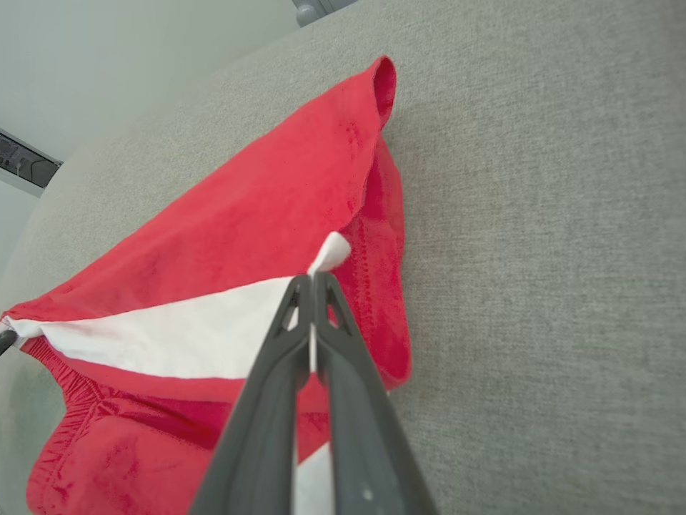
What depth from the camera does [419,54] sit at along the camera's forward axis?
0.710ft

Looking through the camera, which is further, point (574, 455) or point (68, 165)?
point (68, 165)

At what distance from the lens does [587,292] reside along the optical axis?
0.13m

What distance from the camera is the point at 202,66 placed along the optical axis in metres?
0.72

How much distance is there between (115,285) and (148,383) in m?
0.07

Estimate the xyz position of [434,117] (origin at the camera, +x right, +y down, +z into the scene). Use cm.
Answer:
(4.7, -7.3, 19.0)

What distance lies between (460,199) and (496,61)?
8.3 centimetres

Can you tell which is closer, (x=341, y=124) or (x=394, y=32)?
(x=341, y=124)

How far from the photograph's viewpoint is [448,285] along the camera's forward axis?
15.3 cm

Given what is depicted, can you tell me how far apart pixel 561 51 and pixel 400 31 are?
10.5 centimetres

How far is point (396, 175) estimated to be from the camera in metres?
0.17

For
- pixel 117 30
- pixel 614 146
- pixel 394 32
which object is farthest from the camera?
pixel 117 30

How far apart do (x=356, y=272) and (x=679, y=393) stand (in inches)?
4.10

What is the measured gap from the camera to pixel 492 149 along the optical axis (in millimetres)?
168

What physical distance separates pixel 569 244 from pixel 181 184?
268 millimetres

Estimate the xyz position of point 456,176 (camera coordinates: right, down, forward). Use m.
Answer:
(0.052, -0.037, 0.170)

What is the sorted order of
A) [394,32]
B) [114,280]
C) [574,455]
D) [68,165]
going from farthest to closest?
[68,165], [394,32], [114,280], [574,455]

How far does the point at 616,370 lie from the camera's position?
120 millimetres

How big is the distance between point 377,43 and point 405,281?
0.17 metres

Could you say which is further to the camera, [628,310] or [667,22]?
[667,22]

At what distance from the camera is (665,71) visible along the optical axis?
14.9cm

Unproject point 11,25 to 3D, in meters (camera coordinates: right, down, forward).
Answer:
(-0.693, -0.491, 0.630)

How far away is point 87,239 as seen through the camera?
336 millimetres
